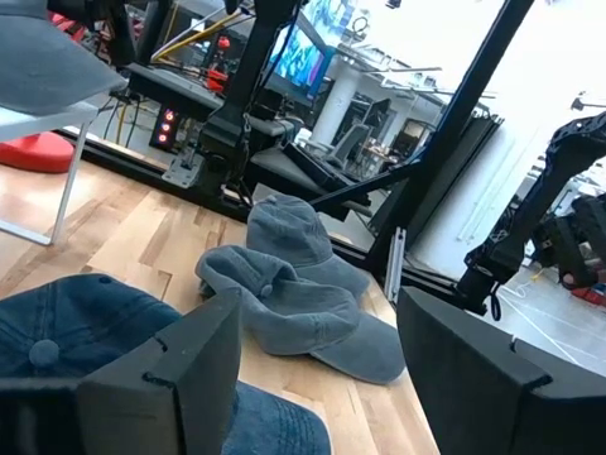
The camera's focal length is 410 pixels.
lateral move to align with the blue cap near 27,341 (centimeters) = left: 18
Tool tip up/down in camera frame to the blue cap near 27,341 = down
gripper advance to level with the blue cap near 27,341 (centimeters) = 13
gripper tip distance to the crumpled cap near 299,291 (centimeters) = 41
